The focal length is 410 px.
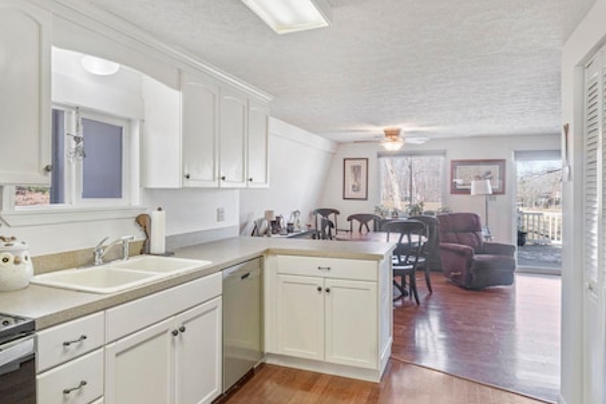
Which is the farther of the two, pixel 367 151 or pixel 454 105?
pixel 367 151

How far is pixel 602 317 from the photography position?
194 centimetres

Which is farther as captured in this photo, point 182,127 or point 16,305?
point 182,127

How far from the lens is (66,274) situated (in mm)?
2042

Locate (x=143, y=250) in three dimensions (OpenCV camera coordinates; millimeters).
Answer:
(-1035, 315, 2658)

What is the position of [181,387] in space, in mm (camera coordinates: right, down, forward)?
(-622, 940, 2115)

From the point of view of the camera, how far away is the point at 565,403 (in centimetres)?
246

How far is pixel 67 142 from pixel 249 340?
170cm

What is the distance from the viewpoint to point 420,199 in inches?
291

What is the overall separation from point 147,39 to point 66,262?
51.8 inches

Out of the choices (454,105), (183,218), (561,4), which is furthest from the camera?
(454,105)

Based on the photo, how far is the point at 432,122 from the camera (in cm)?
532

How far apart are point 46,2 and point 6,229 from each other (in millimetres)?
1032

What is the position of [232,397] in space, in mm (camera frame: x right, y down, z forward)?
(-449, 1227, 2626)

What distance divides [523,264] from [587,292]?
5079 mm

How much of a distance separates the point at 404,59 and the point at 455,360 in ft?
7.57

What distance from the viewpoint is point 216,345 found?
2.42 m

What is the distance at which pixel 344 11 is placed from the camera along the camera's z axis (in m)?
2.03

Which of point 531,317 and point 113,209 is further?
point 531,317

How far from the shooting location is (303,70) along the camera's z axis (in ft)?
9.86

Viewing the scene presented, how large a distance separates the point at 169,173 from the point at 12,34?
3.92ft

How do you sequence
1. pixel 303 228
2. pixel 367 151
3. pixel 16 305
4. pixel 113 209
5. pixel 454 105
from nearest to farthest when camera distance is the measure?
pixel 16 305 < pixel 113 209 < pixel 454 105 < pixel 303 228 < pixel 367 151

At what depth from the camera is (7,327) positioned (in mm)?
1257
